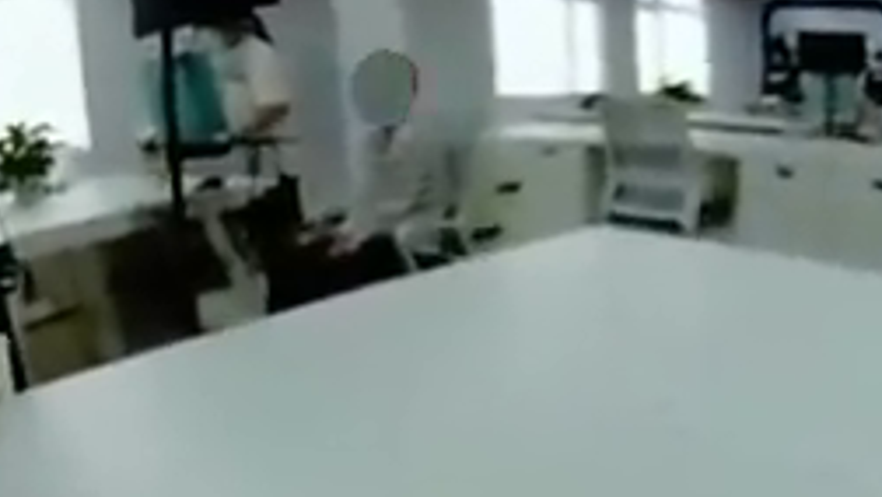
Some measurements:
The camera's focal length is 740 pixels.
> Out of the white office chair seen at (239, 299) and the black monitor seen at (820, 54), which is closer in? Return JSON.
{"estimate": "white office chair"}
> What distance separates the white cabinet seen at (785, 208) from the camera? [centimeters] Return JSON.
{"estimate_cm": 249.1}
